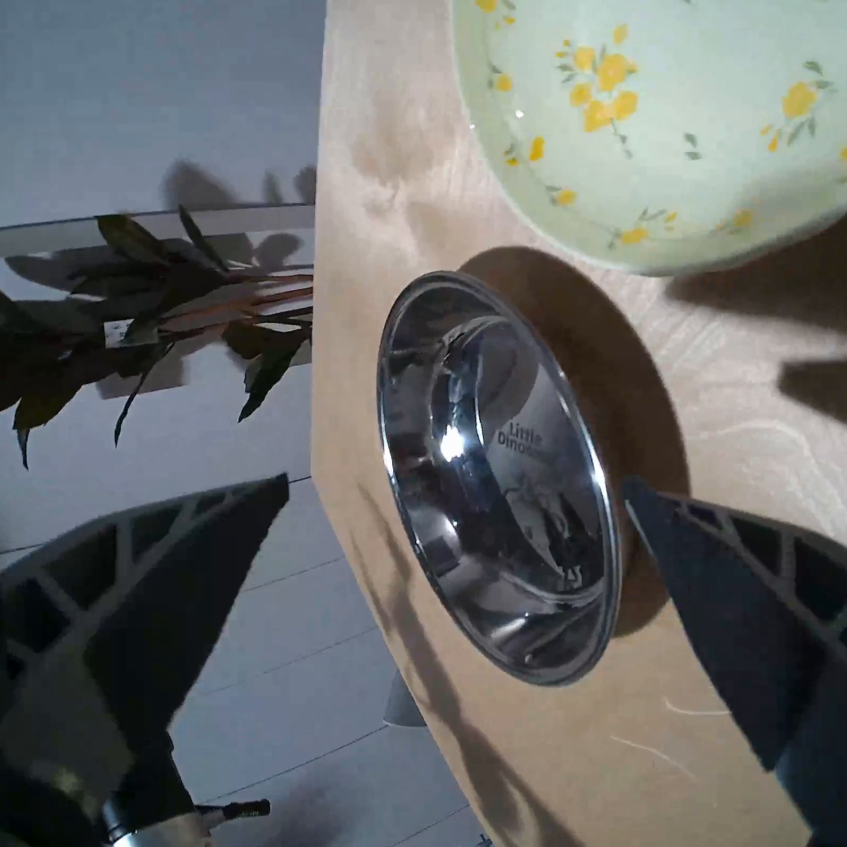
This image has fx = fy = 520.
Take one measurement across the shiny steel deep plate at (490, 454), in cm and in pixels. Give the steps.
Physical size ≈ 18.7 cm
Edge pixels: (419, 279), (574, 680)
Apparent size = sqrt((574 - 419)^2 + (680 - 279)^2) = 430 px
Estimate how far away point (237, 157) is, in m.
1.467
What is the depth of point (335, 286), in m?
0.475
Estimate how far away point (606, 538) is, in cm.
17.0
